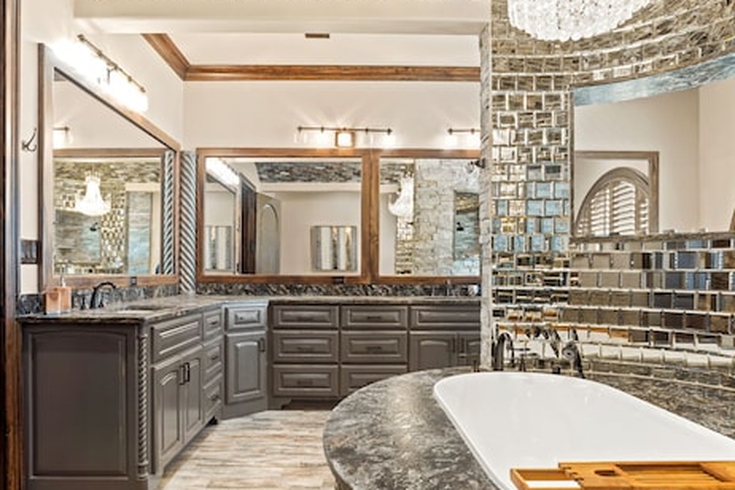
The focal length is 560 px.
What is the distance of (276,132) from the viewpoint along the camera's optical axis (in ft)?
16.9

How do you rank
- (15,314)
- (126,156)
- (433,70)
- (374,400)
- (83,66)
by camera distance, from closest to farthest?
(374,400) → (15,314) → (83,66) → (126,156) → (433,70)

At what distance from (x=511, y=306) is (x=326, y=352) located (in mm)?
1938

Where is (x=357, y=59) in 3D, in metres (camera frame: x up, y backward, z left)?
(1.61, -4.94, 0.09)

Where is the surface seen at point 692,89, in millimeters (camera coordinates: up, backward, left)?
(634, -2321, -1333)

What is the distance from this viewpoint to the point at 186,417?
130 inches

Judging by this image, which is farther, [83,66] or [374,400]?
[83,66]

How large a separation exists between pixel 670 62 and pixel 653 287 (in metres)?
0.92

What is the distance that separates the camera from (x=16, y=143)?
105 inches

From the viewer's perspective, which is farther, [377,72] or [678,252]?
[377,72]

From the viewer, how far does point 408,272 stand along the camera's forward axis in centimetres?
506

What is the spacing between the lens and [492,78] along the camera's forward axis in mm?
2968

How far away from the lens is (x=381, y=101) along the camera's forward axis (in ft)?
16.9

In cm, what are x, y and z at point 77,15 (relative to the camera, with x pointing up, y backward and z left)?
(134, -333, 170)

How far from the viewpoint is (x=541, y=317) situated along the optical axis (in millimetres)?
2913

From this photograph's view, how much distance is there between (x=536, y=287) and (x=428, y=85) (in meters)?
2.75

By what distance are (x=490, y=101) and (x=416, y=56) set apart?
79.8 inches

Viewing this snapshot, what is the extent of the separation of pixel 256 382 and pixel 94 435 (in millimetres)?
1798

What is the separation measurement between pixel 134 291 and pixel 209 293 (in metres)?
1.09

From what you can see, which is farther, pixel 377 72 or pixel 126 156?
pixel 377 72

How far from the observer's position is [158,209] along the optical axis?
442cm

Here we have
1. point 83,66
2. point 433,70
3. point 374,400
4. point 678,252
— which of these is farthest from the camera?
point 433,70

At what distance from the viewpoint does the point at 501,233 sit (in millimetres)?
3018
